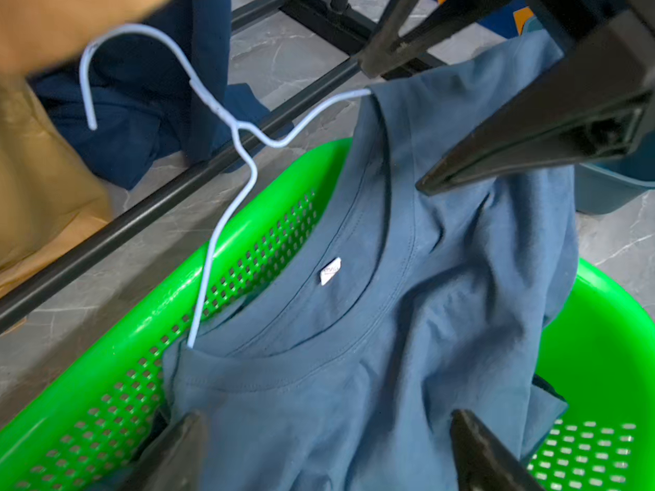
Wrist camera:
how to center the jaws on the green basket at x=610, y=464? left or right, up or down, how much
No need to be exact.
15 cm right and 10 cm down

depth of the green basket
No need to be exact.
19 cm

